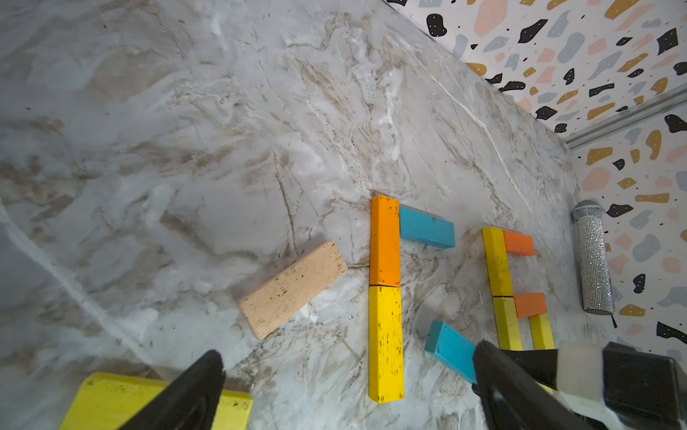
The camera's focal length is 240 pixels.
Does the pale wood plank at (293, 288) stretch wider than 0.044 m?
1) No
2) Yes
1) No

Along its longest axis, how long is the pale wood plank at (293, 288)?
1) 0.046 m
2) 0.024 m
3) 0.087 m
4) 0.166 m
3) 0.087 m

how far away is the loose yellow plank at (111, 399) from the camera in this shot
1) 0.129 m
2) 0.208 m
1) 0.129 m

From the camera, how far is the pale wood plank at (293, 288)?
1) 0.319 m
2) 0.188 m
2) 0.188 m

